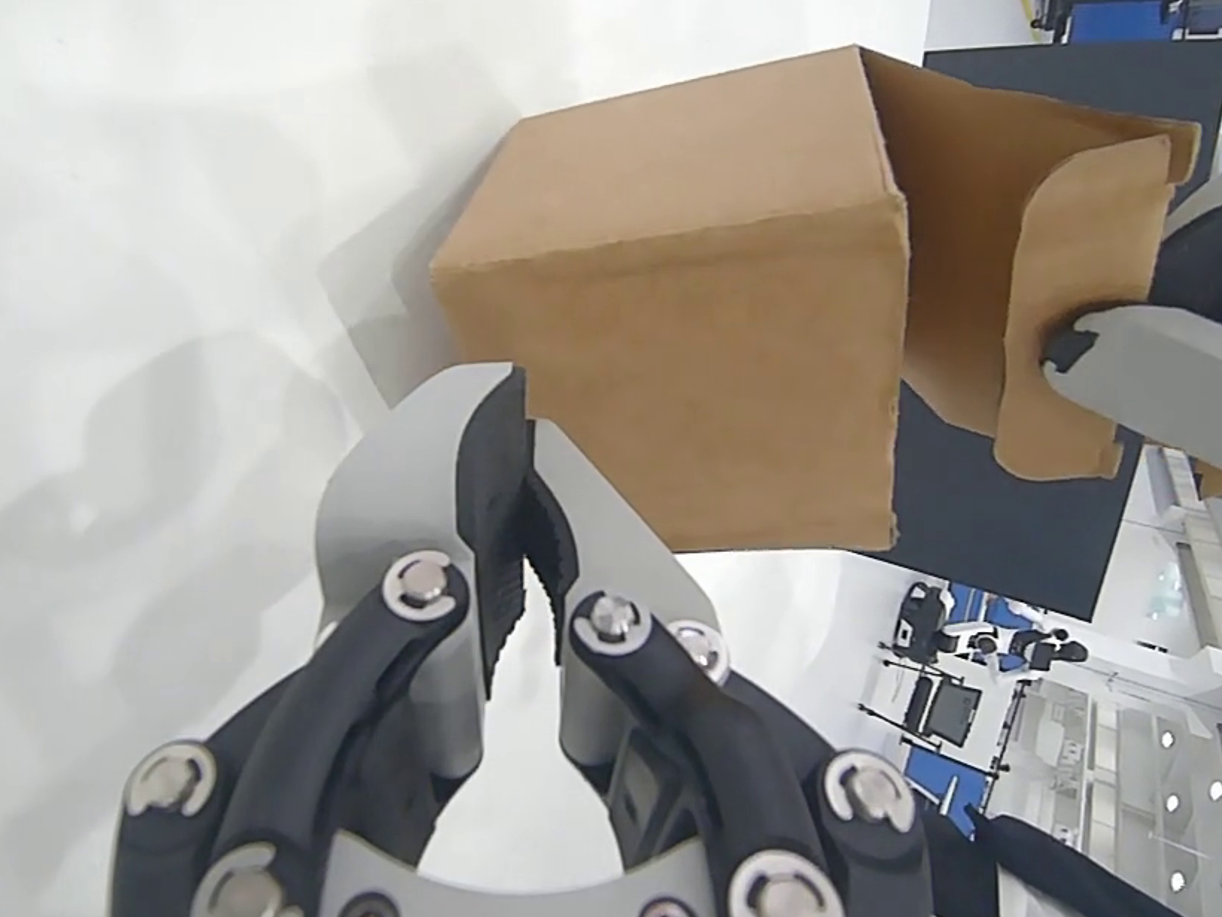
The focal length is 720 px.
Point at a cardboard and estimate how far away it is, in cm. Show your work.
Position in the image: (717, 273)
Edge pixels: (456, 226), (1037, 361)
Size in the image = √((1037 - 456)² + (361 - 226)²) = 596 px
Real size ≈ 11.2 cm
Distance from the camera = focal length · real size / size in the image = 720 · 11.2 / 596 = 13.5 cm
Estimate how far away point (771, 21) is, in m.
0.287
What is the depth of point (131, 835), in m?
0.067
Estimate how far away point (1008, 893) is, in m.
0.626
